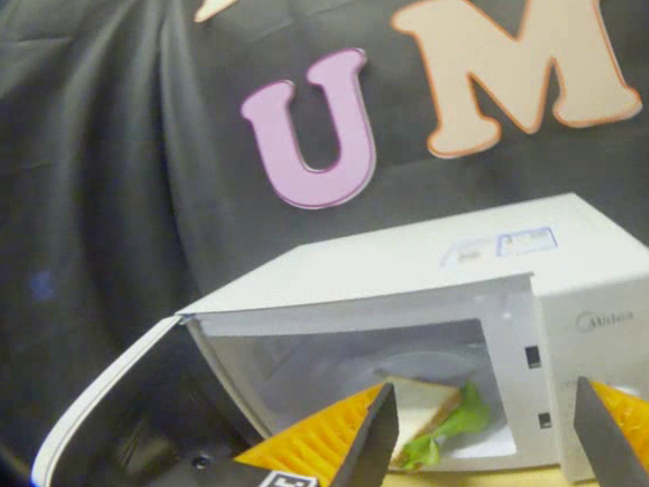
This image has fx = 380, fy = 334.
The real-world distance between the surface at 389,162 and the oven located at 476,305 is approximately 18.3 inches.
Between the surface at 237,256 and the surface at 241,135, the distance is 11.9 inches.
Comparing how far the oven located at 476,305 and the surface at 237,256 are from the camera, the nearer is the oven located at 476,305.
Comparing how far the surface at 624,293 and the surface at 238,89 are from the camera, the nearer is the surface at 624,293.
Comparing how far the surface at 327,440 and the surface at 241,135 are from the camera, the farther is the surface at 241,135.
